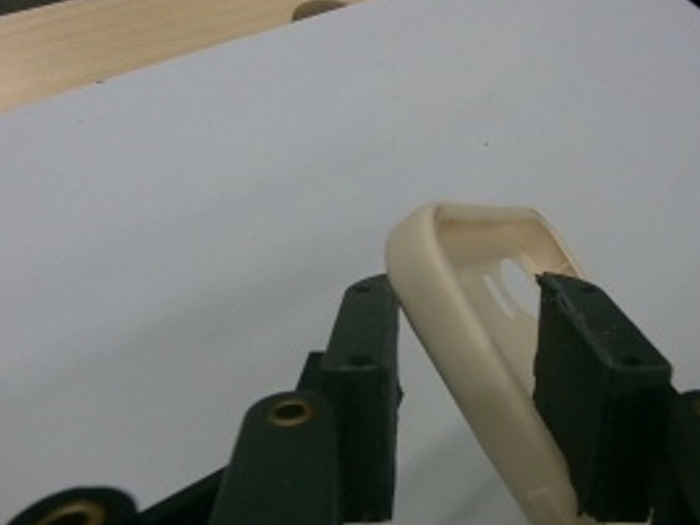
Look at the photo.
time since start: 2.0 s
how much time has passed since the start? 2.0 s
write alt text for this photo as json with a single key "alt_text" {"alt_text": "a black gripper with its jaws on either side of a cream phone case over a white surface"}
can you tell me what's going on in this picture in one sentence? a black two-fingered gripper has its jaws around the side of a cream phone case above a white surface, with some light wood showing in the top left.
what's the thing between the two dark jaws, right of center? a cream phone case
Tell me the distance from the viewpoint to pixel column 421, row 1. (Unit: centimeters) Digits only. 37.1
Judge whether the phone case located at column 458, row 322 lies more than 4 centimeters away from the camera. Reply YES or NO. YES.
